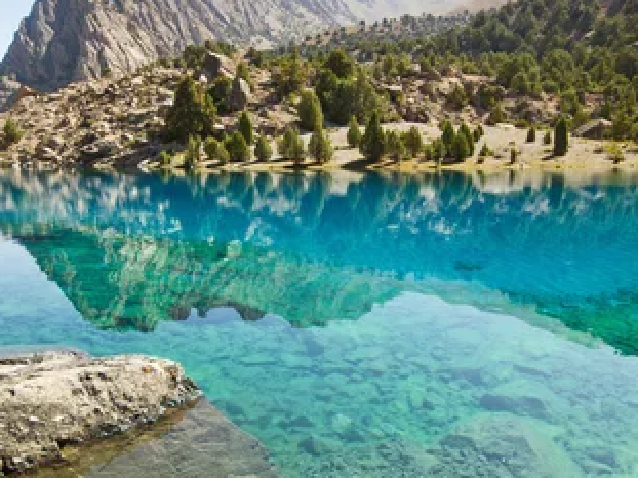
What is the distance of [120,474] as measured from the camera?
34.8 ft

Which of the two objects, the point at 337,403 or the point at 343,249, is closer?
the point at 337,403

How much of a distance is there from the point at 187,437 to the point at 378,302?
12.3 m

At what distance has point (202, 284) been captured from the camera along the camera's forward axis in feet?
84.4

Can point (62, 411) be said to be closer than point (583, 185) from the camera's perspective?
Yes

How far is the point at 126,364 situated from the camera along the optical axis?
532 inches

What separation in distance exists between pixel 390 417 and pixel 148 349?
8361mm

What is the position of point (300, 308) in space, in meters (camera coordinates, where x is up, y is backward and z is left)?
(-2.71, -21.98, 0.74)

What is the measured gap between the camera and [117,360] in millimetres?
13757

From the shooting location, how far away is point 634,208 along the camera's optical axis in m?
49.1

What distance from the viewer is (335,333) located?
19.3 m

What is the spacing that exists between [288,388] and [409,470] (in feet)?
15.2

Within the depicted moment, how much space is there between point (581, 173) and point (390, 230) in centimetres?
5153

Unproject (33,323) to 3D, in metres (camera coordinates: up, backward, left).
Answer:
(-3.07, -20.34, 10.34)

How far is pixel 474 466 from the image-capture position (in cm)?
1118

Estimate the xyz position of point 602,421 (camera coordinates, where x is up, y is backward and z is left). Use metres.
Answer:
(-4.21, -13.27, -6.47)

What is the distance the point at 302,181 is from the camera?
75734 mm

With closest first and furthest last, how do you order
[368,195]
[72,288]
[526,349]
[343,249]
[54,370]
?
[54,370]
[526,349]
[72,288]
[343,249]
[368,195]

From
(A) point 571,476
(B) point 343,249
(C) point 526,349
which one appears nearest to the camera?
(A) point 571,476

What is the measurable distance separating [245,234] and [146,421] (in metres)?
26.5

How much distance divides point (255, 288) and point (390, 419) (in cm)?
1278

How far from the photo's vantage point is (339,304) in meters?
22.6
